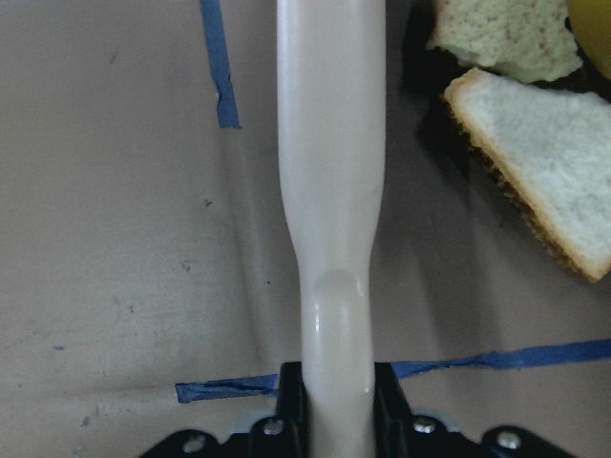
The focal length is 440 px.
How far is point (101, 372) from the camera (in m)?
0.246
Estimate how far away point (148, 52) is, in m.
0.231
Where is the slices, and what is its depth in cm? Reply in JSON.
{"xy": [544, 182], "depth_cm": 19.3}
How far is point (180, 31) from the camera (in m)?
0.228
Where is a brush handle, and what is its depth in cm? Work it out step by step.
Location: (333, 191)
Edges: (288, 229), (375, 229)
Size in pixels = 375 − 288 = 87 px
Actual size ≈ 2.9 cm
Depth = focal length × actual size / size in pixels = 440 × 2.9 / 87 = 14.7 cm
